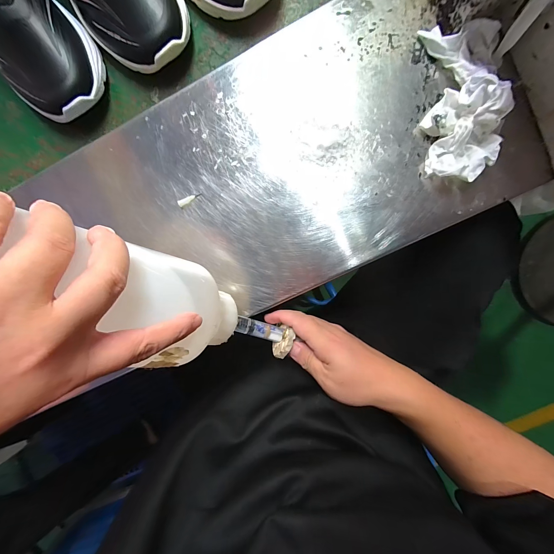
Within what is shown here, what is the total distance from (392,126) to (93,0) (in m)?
0.30

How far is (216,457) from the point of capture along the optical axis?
22.6cm

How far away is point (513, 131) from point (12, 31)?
0.47m

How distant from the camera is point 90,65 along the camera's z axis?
278 millimetres

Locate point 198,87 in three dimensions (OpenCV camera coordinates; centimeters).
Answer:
(-7.7, -18.6, 26.1)

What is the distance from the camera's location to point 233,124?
0.26 meters

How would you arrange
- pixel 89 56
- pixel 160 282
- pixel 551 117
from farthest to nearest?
1. pixel 89 56
2. pixel 551 117
3. pixel 160 282

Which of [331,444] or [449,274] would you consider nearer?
[331,444]

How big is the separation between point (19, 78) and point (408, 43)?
0.38m

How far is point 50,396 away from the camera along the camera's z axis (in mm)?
127

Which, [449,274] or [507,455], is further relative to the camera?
[449,274]

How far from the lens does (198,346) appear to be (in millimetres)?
210

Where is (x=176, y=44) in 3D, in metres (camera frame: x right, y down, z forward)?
(-0.098, -0.227, 0.261)

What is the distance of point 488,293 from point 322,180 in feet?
0.78

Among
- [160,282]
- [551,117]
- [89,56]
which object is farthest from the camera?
[89,56]

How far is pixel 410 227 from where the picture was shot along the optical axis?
0.26m

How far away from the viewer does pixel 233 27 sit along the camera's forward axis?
0.902 feet

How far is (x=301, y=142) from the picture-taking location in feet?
0.84

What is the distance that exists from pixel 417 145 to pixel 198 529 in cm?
36.8

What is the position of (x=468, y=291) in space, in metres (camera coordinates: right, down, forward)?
(0.235, 0.018, 0.316)

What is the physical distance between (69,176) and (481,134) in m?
0.41

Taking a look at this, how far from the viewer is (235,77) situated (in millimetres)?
257
